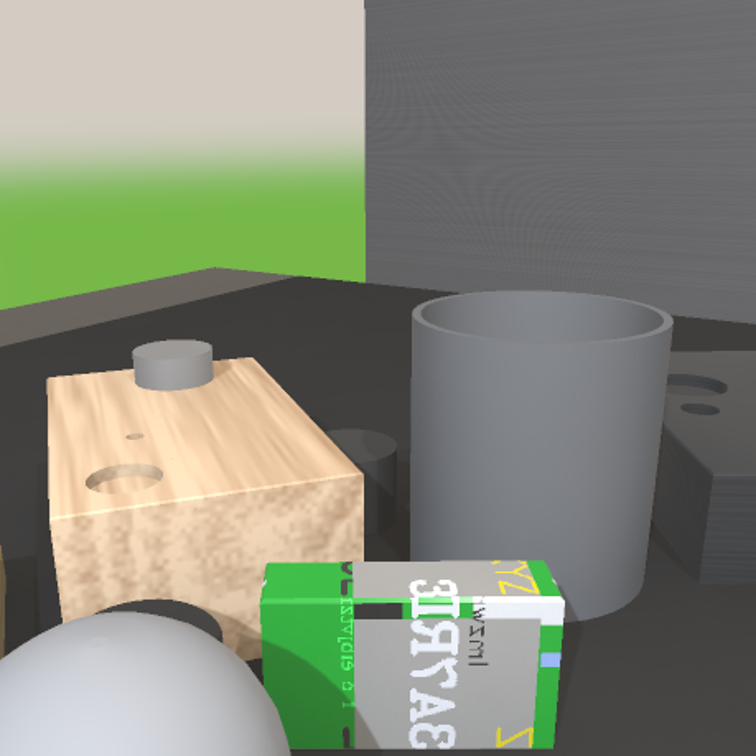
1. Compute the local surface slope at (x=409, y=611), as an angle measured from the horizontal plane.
89°.
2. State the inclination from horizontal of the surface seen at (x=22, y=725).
35°.
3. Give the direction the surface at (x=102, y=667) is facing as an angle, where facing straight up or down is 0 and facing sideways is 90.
10°.
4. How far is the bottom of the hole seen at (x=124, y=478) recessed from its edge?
4 mm.
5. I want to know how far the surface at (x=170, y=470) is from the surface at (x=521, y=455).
89 mm.
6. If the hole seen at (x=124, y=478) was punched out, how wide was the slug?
19 mm.
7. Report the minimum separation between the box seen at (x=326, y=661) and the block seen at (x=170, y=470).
18 mm.
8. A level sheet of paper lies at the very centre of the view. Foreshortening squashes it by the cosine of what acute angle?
73°.
